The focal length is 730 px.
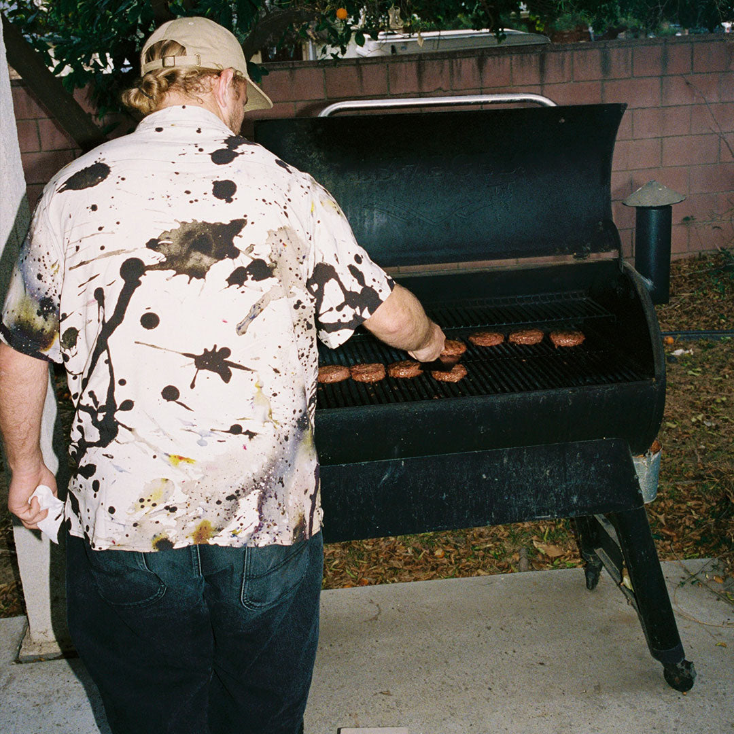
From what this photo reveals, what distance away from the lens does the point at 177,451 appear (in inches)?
56.6

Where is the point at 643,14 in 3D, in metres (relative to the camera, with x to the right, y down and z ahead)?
(3.14, -4.01, 8.27)

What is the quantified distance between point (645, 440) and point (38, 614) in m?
2.20

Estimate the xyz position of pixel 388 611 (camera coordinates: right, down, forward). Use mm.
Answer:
(84, 955, 2838)

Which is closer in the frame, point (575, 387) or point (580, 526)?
point (575, 387)

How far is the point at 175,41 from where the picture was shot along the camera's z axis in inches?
60.8

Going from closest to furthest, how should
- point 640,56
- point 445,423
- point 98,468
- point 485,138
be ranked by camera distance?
point 98,468, point 445,423, point 485,138, point 640,56

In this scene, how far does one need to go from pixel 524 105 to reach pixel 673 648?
175 inches

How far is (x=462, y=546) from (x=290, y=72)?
364 centimetres

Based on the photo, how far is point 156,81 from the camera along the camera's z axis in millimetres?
1547

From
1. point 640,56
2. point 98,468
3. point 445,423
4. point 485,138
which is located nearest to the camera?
point 98,468

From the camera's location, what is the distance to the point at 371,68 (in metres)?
5.36

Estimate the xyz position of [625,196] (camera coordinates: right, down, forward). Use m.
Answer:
(2.11, -1.39, 5.92)

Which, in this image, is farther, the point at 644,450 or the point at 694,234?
the point at 694,234

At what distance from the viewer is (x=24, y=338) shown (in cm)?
151

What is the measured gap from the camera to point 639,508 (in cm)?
230

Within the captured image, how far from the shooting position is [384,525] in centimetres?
221

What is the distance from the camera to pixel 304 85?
5309 mm

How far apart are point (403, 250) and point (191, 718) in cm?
188

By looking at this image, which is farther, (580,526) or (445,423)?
(580,526)

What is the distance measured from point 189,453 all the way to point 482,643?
5.36 feet

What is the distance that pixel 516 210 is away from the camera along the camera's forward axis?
2949 millimetres

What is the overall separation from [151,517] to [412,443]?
3.07 feet
